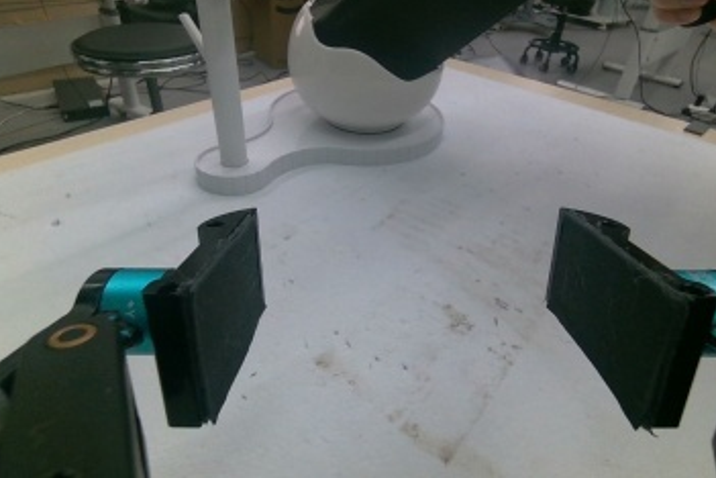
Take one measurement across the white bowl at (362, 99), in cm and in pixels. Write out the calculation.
True size: about 12.0 cm
Edge pixels: (292, 29), (413, 115)
Size in the image = sqrt((413 - 292)^2 + (115 - 29)^2) = 148 px
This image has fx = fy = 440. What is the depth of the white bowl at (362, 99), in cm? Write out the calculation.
Depth = focal length * true size / size in the image = 440 * 12.0 / 148 = 35.7 cm
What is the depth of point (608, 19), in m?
3.527
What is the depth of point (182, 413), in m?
0.078
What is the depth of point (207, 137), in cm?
40.1
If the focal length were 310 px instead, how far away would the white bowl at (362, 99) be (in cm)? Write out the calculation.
Depth = focal length * true size / size in the image = 310 * 12.0 / 148 = 25.1 cm
